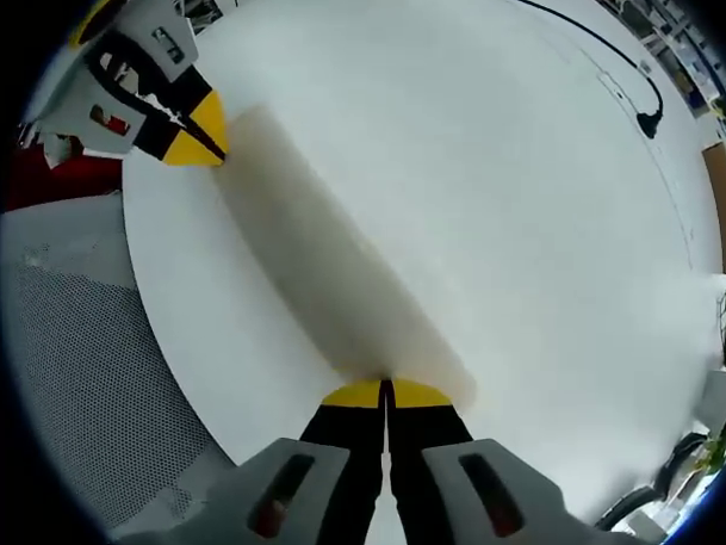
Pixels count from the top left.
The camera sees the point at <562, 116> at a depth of 5.4 in.
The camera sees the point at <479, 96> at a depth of 5.8 in.
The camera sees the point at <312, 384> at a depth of 6.1 in.
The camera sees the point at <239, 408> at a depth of 6.4 in.
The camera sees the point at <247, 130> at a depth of 6.7 in.
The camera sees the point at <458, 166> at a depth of 5.9 in.
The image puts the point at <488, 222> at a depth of 5.7 in.
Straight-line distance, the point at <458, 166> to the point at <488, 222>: 1.7 in.
